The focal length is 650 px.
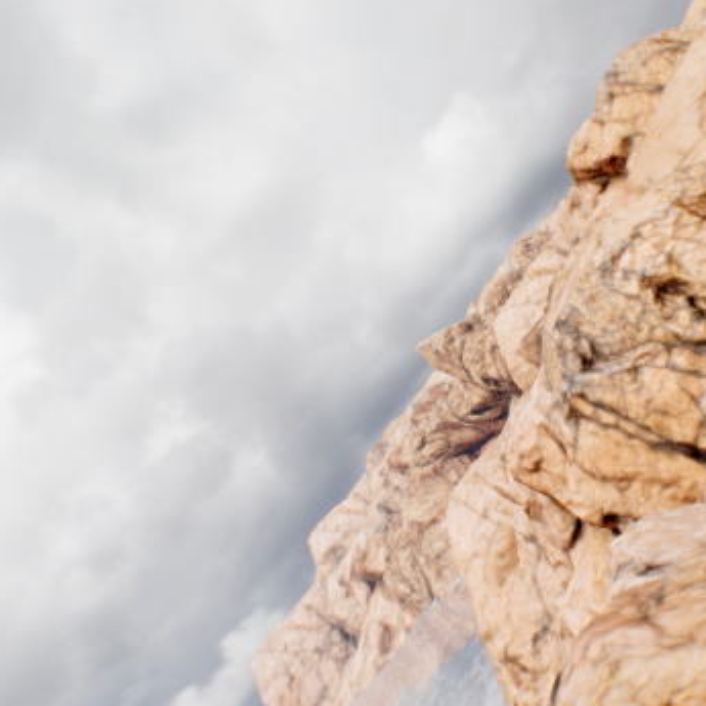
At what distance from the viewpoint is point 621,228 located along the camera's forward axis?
3739 centimetres

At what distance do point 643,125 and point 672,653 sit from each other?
48.0 m

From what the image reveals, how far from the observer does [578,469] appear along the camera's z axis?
39863 millimetres

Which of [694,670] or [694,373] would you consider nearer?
[694,670]

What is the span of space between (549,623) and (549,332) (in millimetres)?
32393

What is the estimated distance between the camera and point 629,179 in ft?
162

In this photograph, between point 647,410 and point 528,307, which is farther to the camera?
point 528,307

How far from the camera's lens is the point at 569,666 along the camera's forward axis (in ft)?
65.9

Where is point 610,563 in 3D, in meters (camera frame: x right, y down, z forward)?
(10.47, 8.26, 25.14)

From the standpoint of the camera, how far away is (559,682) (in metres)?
20.1

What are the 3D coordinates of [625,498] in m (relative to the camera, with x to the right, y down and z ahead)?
(16.88, 8.71, 38.18)

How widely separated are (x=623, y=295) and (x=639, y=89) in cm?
2823

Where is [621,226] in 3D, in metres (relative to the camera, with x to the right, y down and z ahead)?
(16.71, -7.77, 37.62)

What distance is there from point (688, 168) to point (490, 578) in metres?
43.1

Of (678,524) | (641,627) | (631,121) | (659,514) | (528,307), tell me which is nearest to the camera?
(641,627)

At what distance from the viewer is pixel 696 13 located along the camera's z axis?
196ft

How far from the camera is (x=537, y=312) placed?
216ft

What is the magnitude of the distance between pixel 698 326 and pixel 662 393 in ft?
13.8

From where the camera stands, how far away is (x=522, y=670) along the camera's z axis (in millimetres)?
61219

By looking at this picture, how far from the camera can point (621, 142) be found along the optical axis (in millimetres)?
53123

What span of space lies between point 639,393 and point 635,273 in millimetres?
6855

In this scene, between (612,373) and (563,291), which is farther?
(563,291)

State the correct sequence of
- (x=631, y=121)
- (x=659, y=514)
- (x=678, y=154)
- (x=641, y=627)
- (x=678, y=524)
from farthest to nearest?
1. (x=631, y=121)
2. (x=678, y=154)
3. (x=659, y=514)
4. (x=678, y=524)
5. (x=641, y=627)
